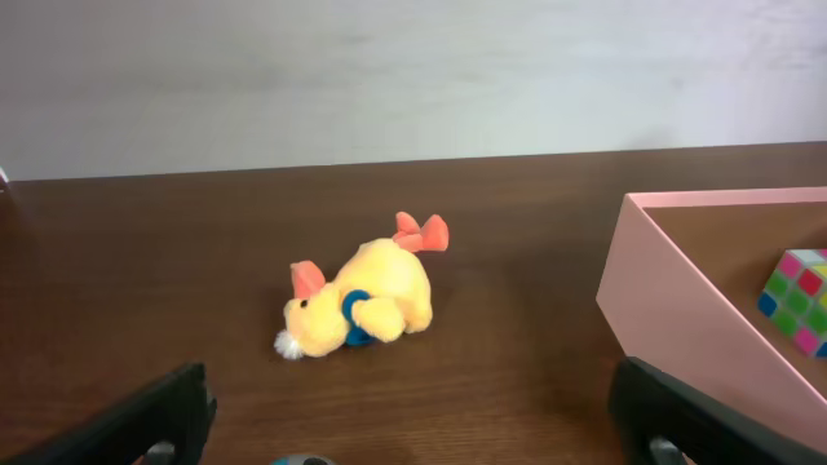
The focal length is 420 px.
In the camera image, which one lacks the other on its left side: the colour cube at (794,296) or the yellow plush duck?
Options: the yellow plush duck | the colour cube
the yellow plush duck
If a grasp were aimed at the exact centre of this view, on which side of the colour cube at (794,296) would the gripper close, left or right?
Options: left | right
left
